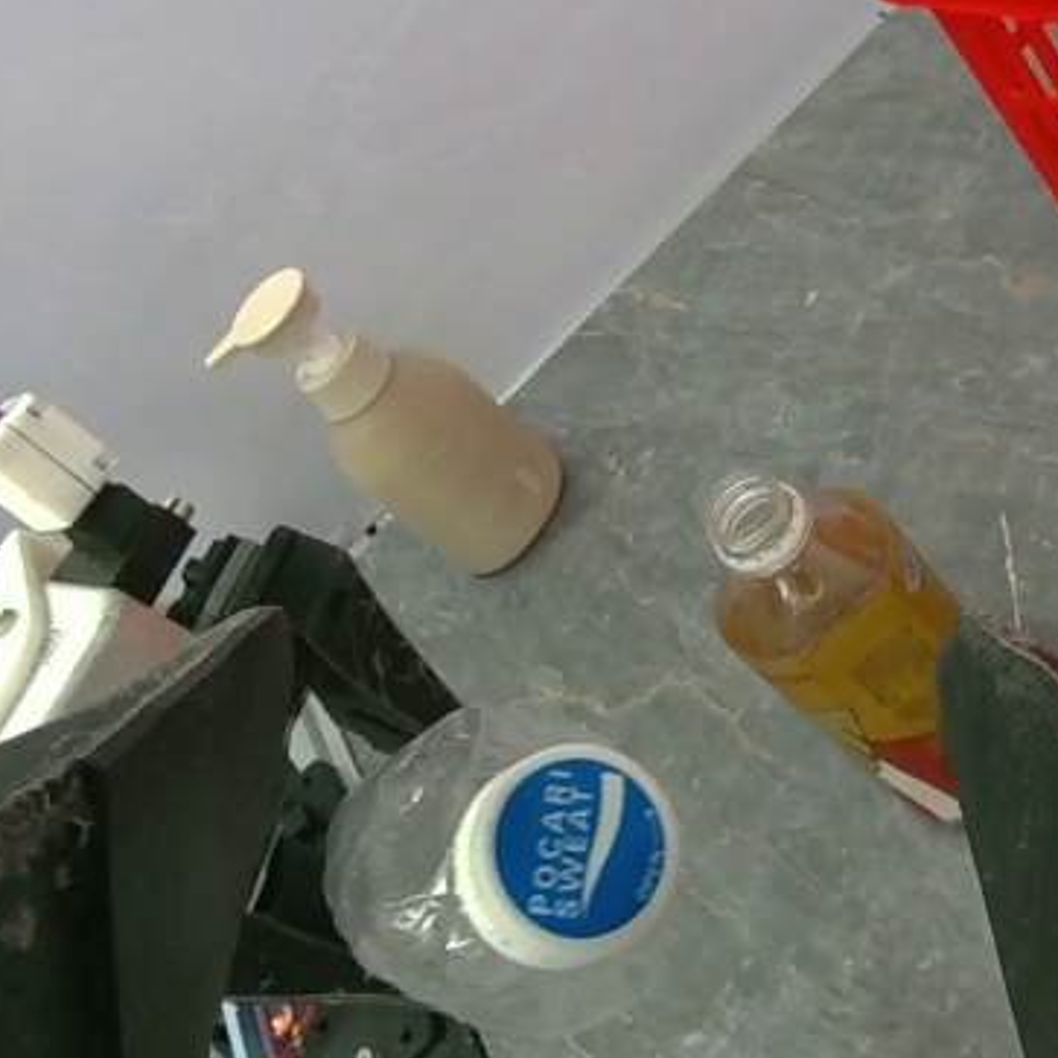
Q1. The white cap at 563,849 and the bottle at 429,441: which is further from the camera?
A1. It's the bottle.

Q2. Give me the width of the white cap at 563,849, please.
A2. The white cap at 563,849: about 3.2 centimeters.

